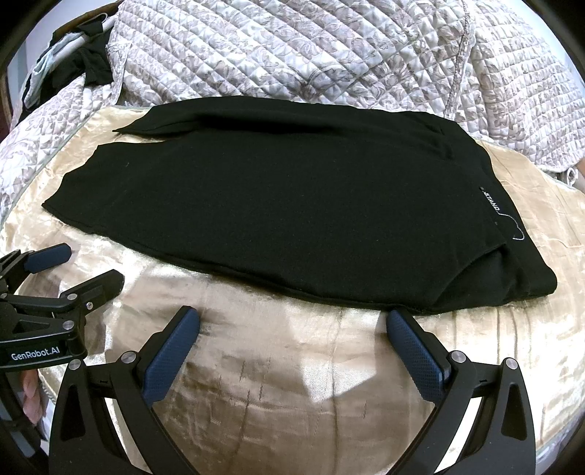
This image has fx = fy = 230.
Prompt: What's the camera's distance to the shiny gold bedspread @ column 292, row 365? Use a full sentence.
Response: The distance between the lens and the shiny gold bedspread @ column 292, row 365 is 8.4 cm.

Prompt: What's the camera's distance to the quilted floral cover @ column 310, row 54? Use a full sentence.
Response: The distance between the lens and the quilted floral cover @ column 310, row 54 is 27.2 cm.

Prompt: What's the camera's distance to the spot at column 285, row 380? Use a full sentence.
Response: The distance between the lens and the spot at column 285, row 380 is 8.0 cm.

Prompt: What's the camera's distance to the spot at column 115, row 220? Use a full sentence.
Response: The distance between the lens and the spot at column 115, row 220 is 13.1 cm.

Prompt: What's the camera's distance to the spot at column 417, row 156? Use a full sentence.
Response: The distance between the lens and the spot at column 417, row 156 is 17.7 cm.

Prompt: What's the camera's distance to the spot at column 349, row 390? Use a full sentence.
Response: The distance between the lens and the spot at column 349, row 390 is 7.6 cm.

